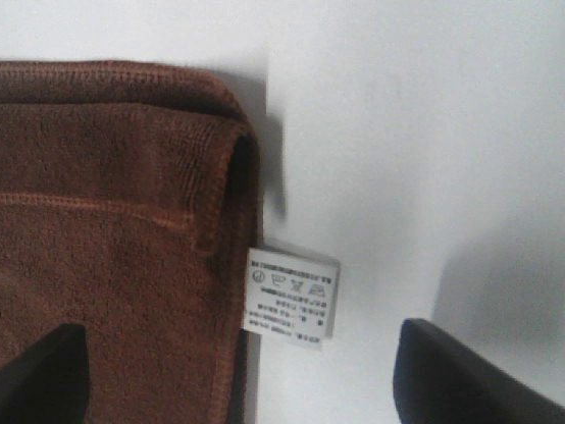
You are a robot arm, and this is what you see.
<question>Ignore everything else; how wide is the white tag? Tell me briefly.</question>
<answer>Probably around 2.5 cm.</answer>
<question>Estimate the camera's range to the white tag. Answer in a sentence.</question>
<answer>The camera is 13.7 cm from the white tag.</answer>
